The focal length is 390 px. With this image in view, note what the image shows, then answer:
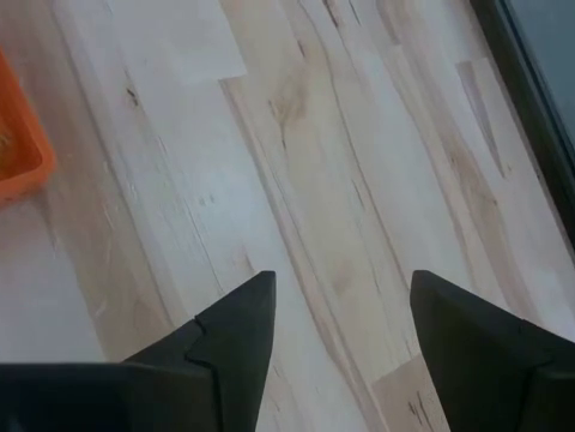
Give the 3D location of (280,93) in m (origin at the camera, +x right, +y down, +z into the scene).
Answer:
(-0.004, -0.082, 0.261)

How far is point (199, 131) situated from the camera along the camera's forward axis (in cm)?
23.8

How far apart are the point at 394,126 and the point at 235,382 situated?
0.836ft

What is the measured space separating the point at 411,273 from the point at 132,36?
23.4 cm

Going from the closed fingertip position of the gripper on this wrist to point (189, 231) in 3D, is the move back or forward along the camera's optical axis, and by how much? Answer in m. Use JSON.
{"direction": "forward", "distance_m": 0.118}

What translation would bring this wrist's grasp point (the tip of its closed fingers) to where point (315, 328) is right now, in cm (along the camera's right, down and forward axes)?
(0.1, 5.0, 13.1)

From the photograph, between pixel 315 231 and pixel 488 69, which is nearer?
pixel 315 231

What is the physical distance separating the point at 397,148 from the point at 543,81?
0.521ft

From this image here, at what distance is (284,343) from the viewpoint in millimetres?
231

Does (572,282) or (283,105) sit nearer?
(283,105)

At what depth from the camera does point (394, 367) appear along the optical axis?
25.1 centimetres

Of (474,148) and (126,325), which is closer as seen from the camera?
(126,325)

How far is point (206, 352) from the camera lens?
0.203 ft

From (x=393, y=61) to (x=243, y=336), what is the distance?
281 mm

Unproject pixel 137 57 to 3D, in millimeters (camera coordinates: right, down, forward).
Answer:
(-89, -94, 235)

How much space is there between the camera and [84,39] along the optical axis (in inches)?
8.95

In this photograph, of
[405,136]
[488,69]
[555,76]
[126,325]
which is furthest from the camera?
[555,76]

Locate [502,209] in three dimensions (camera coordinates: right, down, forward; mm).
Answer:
(175, -5, 306)

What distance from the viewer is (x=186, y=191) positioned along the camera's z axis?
230mm

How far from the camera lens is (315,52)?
276 millimetres

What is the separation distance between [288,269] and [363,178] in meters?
0.084

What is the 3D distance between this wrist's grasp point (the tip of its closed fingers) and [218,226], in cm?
13.6

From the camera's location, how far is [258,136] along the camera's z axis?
25.0cm

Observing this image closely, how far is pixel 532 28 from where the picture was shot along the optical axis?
5.352 ft

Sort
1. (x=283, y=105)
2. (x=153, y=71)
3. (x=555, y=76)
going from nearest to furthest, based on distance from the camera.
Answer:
(x=153, y=71) < (x=283, y=105) < (x=555, y=76)

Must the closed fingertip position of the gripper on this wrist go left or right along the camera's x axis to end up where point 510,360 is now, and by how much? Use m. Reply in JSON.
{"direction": "right", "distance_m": 0.020}

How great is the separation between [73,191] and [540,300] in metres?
0.341
